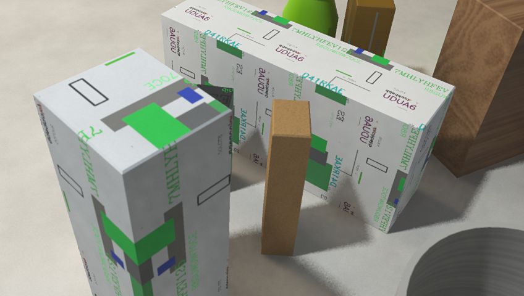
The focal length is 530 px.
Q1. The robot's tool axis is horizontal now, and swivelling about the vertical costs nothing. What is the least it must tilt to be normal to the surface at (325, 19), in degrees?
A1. 20

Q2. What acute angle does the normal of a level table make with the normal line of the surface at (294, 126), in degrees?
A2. 0

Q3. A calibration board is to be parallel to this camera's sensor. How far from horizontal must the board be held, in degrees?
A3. 47

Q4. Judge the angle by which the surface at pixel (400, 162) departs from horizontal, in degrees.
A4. 90

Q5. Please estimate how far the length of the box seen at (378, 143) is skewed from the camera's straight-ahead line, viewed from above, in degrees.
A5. 58

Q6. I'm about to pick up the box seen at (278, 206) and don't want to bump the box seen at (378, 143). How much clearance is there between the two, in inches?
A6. 1

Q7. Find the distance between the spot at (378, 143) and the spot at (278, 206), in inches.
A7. 3

